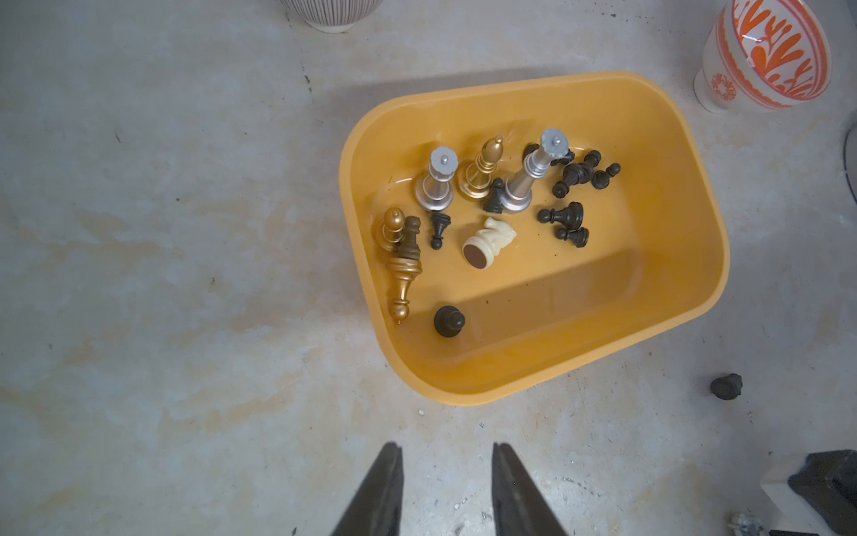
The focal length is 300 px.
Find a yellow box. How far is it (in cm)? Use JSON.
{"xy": [672, 324], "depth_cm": 18.5}
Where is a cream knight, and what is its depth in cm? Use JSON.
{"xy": [489, 241], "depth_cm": 21.6}
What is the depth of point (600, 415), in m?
0.23
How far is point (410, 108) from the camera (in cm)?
16.7
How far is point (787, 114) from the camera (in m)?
0.34
